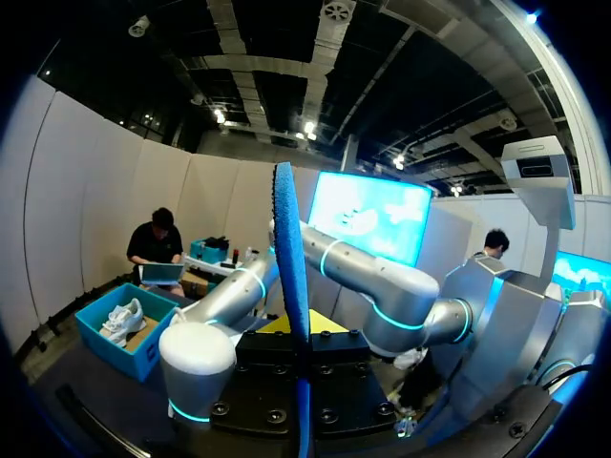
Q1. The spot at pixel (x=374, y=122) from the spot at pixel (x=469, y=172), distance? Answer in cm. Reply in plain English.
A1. In the real scene, the spot at pixel (x=374, y=122) and the spot at pixel (x=469, y=172) are separated by 351.9 centimetres, point to point.

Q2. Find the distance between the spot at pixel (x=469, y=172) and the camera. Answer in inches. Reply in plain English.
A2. The distance from the camera to the spot at pixel (x=469, y=172) is 180.7 inches.

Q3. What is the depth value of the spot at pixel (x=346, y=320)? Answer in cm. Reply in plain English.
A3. The distance from the camera to the spot at pixel (x=346, y=320) is 222.7 centimetres.

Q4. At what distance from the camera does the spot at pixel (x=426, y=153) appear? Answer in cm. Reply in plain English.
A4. The camera is separated from the spot at pixel (x=426, y=153) by 493.4 centimetres.

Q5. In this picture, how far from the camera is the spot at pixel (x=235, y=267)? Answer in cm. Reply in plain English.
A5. From the lens, the spot at pixel (x=235, y=267) is about 192.0 centimetres away.

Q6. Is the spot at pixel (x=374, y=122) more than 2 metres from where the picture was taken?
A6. Yes.

